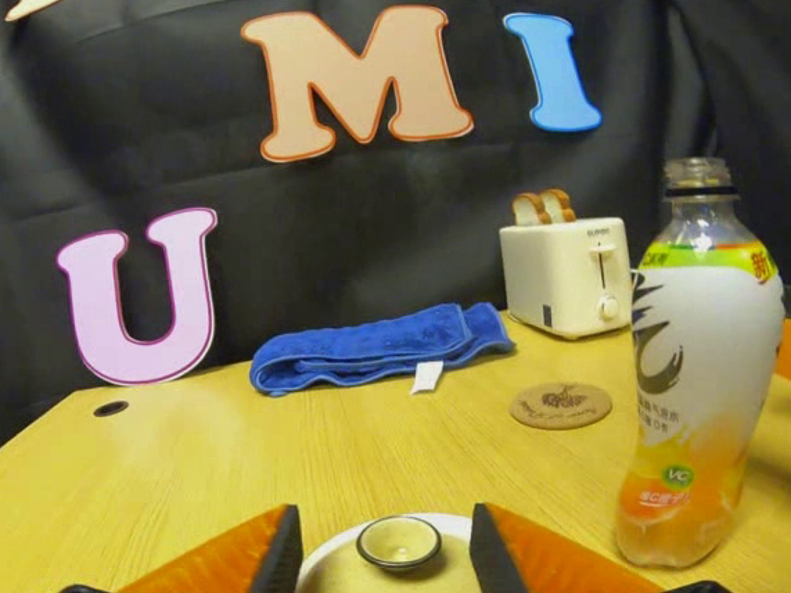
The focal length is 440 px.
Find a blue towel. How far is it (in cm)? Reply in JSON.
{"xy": [344, 356], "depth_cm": 54.8}
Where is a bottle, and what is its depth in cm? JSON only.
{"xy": [707, 287], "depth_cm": 10.4}
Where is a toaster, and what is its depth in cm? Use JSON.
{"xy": [565, 259], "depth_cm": 49.2}
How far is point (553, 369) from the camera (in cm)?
44.6
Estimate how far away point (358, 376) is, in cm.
52.6
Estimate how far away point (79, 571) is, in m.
0.183
